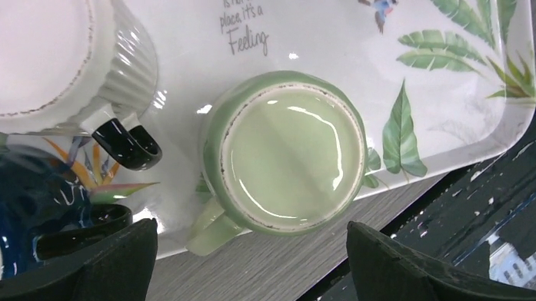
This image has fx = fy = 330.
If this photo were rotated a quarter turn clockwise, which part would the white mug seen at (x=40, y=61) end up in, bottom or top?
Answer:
Top.
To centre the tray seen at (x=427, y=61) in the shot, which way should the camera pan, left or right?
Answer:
Right.
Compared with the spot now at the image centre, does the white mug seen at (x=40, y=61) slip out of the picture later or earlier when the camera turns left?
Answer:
Later.
